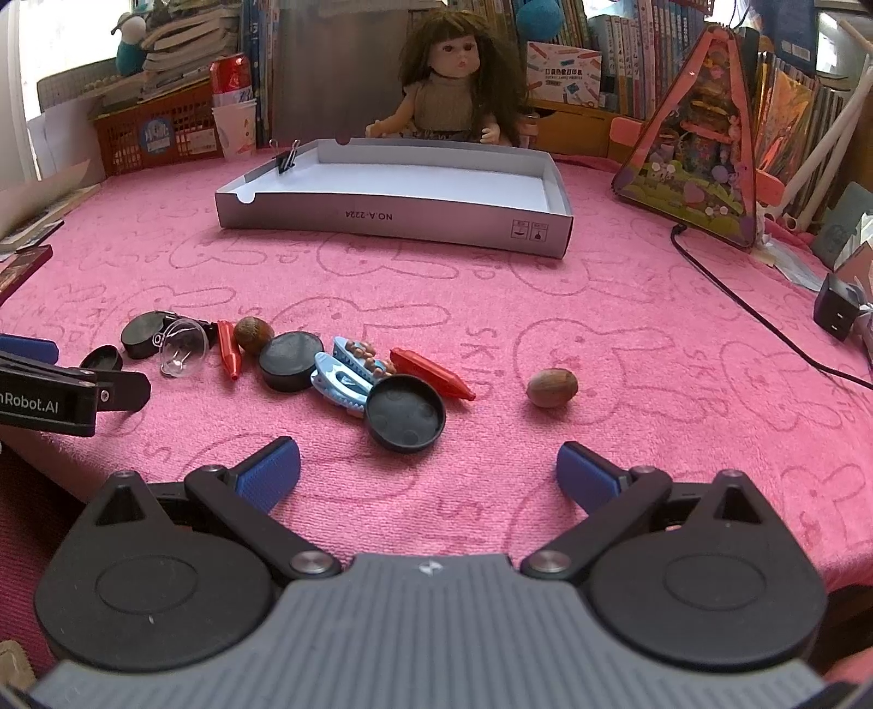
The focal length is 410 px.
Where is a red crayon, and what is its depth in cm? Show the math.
Location: (431, 372)
Endpoints: (389, 353), (475, 399)
Size in the image = sqrt((475 - 389)**2 + (399 - 353)**2) = 98 px
Physical size ~ 4.7 cm
Depth = focal length * physical size / size in the image = 410 * 4.7 / 98 = 19.7 cm
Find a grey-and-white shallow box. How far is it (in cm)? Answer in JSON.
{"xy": [393, 221], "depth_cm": 30.0}
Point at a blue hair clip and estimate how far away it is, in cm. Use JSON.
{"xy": [341, 382], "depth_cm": 17.9}
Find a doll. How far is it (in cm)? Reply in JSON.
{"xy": [456, 82], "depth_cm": 46.3}
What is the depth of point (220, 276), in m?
0.264
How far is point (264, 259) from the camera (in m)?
0.281
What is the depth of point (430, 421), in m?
0.166
